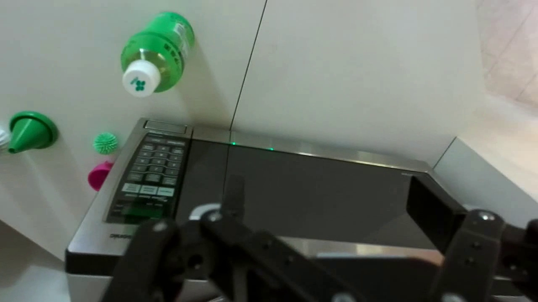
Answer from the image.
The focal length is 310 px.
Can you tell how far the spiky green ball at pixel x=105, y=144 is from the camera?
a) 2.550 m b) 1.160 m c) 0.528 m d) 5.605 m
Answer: c
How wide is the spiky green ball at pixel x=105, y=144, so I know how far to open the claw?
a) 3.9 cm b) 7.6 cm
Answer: a
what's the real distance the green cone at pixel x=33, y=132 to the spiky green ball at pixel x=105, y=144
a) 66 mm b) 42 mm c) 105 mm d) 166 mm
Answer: c
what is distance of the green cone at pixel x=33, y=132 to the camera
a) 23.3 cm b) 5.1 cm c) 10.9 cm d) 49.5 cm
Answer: d
